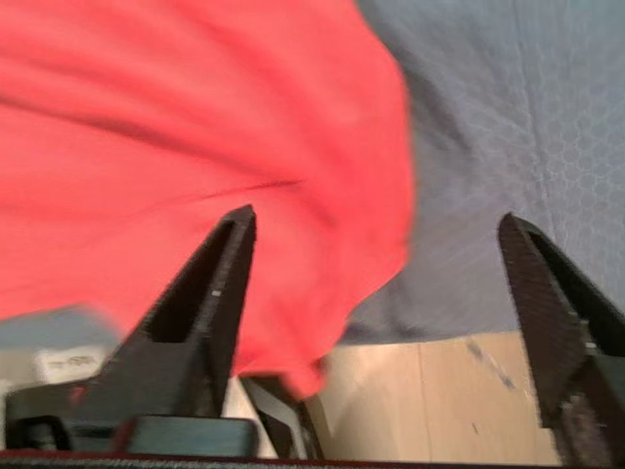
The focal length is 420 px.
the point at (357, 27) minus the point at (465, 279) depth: -3.3 cm.
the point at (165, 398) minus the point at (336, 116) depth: -12.1 cm.
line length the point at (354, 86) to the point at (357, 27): 2.3 cm.
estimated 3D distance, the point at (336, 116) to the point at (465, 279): 10.1 cm.
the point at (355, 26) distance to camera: 17.1 cm.
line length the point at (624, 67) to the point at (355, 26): 11.4 cm.
